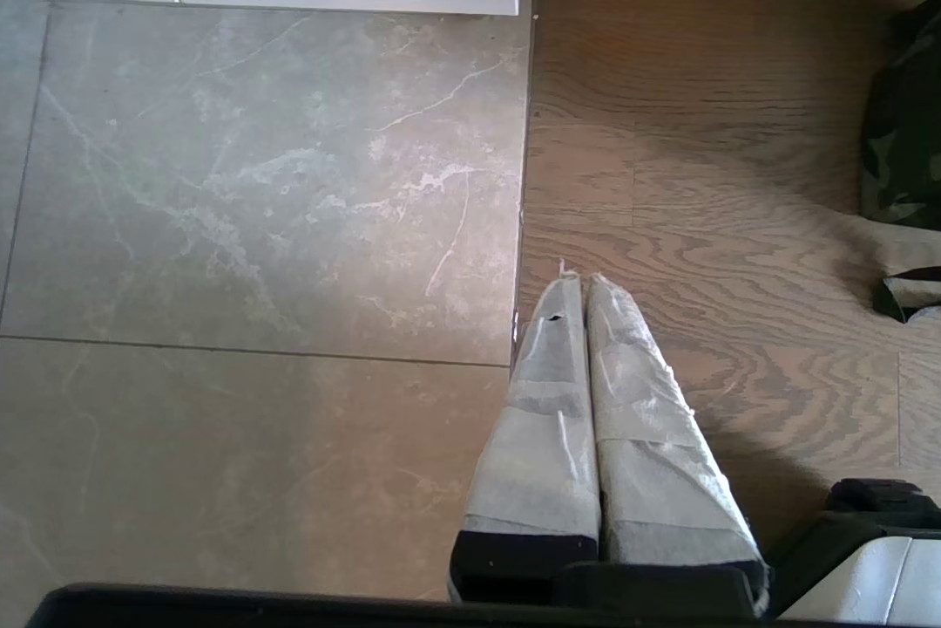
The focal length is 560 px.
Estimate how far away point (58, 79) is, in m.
0.68
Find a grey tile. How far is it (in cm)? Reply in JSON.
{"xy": [270, 208], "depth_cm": 65.4}
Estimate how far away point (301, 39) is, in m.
0.68
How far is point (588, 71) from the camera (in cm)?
67.2
